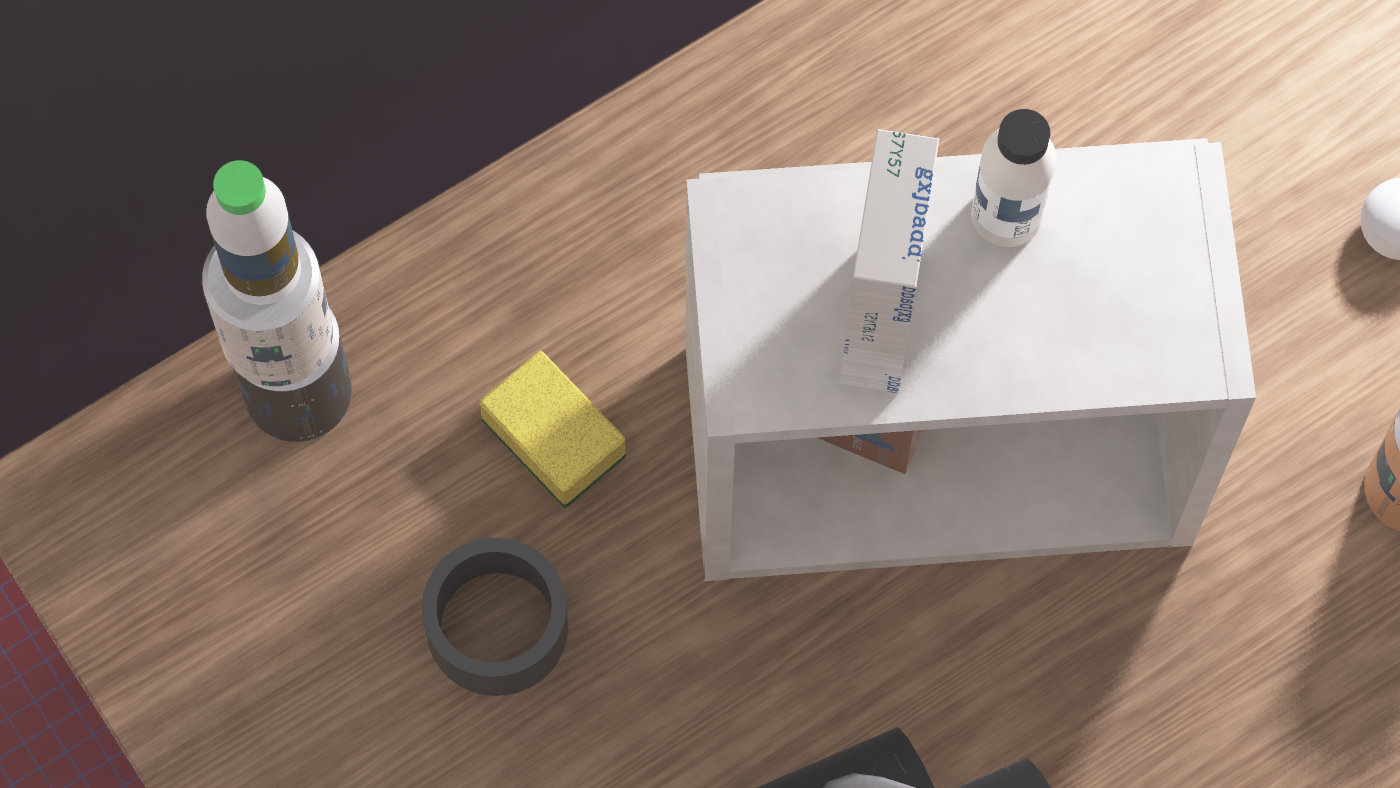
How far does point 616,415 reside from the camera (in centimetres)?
255.8

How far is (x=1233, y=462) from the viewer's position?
2.55 m

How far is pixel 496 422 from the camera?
2519 mm

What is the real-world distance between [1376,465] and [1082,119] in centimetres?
33.4

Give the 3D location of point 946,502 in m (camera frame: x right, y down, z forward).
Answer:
(0.167, 0.073, 2.521)

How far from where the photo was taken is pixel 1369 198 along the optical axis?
8.444 feet

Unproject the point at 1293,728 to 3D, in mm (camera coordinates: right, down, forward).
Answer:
(396, 223, 2485)

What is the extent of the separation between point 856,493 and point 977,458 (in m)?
0.09

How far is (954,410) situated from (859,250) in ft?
0.62

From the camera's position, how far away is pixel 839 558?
8.224 ft

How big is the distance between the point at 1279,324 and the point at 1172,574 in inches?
7.83

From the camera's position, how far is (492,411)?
251.9 cm

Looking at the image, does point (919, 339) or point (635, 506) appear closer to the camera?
point (919, 339)

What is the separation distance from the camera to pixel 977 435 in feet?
8.32

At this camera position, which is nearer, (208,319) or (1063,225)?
(1063,225)

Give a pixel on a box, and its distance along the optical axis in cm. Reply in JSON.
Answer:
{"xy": [888, 260], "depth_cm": 209.1}

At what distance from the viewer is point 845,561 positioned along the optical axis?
2.51 metres

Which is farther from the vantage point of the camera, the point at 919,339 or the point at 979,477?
the point at 979,477
